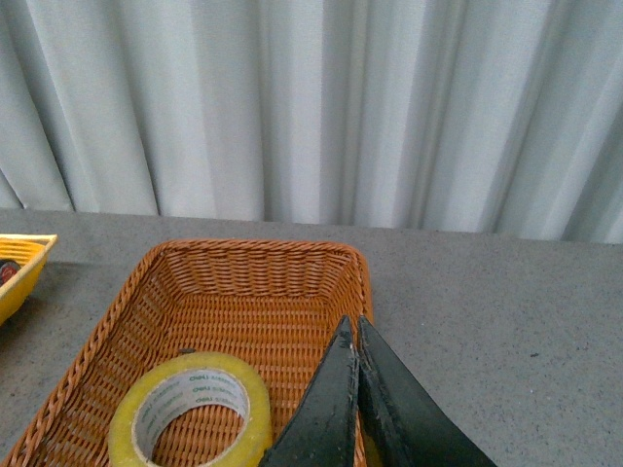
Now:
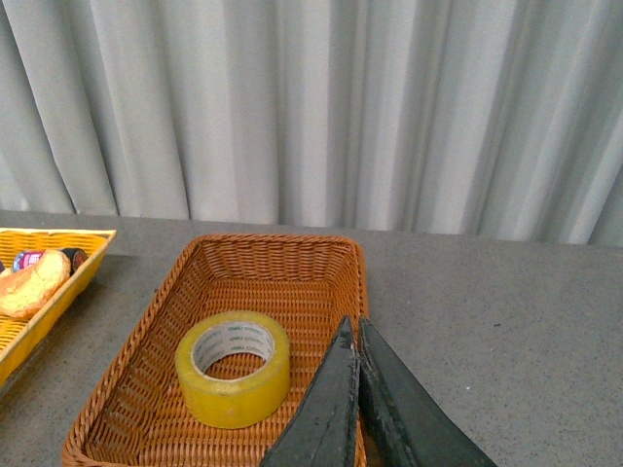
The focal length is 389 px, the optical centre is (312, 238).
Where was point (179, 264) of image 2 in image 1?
[132, 282]
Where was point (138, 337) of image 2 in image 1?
[62, 397]
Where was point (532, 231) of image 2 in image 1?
[563, 228]
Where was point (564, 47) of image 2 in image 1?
out of view
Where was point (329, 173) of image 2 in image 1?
[323, 161]
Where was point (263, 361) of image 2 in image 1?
[238, 417]
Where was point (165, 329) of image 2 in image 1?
[108, 376]
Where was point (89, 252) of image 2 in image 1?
[22, 263]
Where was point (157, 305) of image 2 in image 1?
[95, 345]
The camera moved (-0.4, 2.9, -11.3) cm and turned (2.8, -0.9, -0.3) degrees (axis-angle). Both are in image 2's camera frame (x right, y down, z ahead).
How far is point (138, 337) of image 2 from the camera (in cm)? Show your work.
In image 1: (62, 397)
Lens distortion: small
With the camera's turn undone = (62, 397) rotated by (-2.8, 0.9, 0.3) degrees = (64, 417)
Shift in y = 417 - 337 = 80 px
Pixels from centre = 417 - 238 = 179 px
Depth = (focal length · move down - pixels from centre · move ahead) / shift = (389 · 2.9 - 179 · (-11.3)) / 80 = (1128.1 - (-2022.7)) / 80 = 3150.8 / 80 = 39.4 cm
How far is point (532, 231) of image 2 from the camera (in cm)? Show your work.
In image 1: (563, 228)
Lens distortion: small
With the camera's turn undone = (563, 228) rotated by (-2.8, 0.9, 0.3) degrees = (572, 248)
Shift in x = 572 - 532 = 40 px
Pixels from centre = 572 - 312 = 260 px
Depth = (focal length · move right - pixels from centre · move ahead) / shift = (389 · (-0.4) - 260 · (-11.3)) / 40 = (-155.6 - (-2938)) / 40 = 2782.4 / 40 = 69.6 cm
